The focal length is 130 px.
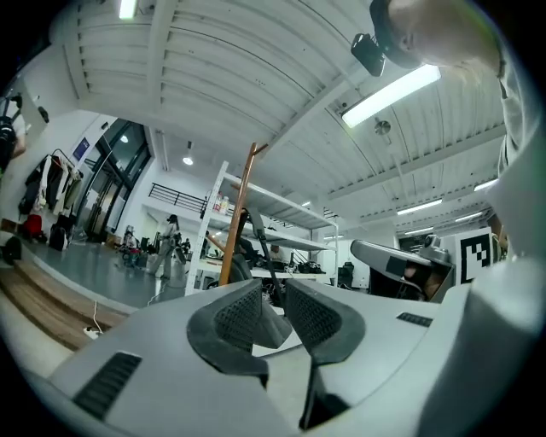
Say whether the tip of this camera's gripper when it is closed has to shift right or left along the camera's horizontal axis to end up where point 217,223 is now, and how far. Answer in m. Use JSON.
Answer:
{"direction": "left", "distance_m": 0.554}

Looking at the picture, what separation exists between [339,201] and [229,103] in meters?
3.36

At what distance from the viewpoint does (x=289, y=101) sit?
4.176 feet

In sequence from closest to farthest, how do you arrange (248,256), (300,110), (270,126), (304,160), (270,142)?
(300,110)
(270,126)
(270,142)
(304,160)
(248,256)

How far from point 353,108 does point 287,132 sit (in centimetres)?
84.6

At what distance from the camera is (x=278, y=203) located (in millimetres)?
1647

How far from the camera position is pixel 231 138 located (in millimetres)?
1828

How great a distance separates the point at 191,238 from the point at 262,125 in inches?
249.67

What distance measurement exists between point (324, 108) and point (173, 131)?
7.119ft

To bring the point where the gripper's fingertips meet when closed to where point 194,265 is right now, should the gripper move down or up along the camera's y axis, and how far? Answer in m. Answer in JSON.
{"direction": "down", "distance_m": 0.302}

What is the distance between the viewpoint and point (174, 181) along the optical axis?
5.79m

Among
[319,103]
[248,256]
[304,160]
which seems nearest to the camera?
[319,103]

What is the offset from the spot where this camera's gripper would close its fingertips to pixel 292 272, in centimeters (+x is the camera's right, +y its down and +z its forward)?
(22.0, 58.0, 130.8)

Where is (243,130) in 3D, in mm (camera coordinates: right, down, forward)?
(-445, -1355, 1735)

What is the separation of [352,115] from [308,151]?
1.02 metres

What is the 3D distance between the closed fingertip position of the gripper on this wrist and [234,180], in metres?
1.26

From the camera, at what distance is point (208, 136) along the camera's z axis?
64.07 inches

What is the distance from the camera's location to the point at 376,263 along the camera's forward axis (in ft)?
0.42

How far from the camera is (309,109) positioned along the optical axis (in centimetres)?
120.4

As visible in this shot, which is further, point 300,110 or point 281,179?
point 281,179

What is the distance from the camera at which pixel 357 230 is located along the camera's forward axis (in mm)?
5315

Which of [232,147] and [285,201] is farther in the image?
[232,147]

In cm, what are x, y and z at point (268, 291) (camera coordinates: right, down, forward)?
(-5.8, 100.2, 161.8)

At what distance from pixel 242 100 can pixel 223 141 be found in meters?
0.68

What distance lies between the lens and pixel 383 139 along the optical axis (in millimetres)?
1425

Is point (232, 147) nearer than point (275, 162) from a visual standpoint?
Yes

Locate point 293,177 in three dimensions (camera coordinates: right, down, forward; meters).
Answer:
(0.441, -0.849, 2.574)
